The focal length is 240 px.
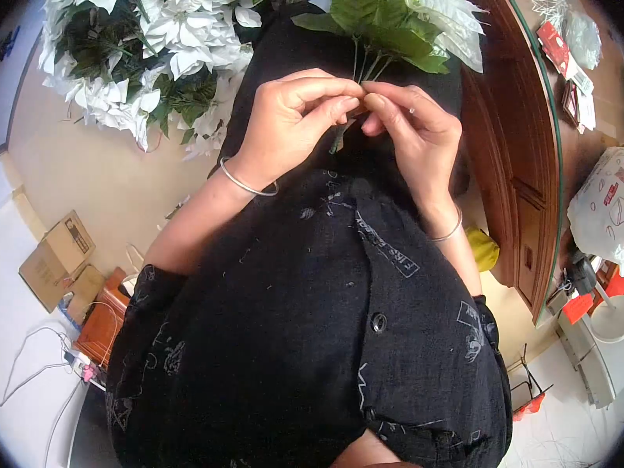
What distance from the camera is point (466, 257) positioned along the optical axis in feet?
0.838

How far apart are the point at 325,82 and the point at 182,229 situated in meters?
0.198

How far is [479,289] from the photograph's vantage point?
279 mm

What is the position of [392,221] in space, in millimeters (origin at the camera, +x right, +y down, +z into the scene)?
(73, -11, 210)

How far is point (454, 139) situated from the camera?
0.169 meters

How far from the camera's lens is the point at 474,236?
0.558 metres

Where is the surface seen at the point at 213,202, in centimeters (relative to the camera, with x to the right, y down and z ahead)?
(-9.6, -3.1, 21.7)

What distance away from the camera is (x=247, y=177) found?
0.202m

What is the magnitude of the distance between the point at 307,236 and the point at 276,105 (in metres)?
0.104

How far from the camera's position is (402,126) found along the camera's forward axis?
0.599 ft

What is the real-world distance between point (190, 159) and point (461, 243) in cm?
71.9

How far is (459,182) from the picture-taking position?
0.660 m

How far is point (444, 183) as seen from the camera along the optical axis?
20.3 centimetres

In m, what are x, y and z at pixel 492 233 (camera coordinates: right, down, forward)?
(0.550, -0.003, 0.577)

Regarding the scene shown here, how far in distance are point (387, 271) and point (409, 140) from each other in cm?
11.4

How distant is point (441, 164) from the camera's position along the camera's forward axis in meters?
0.184
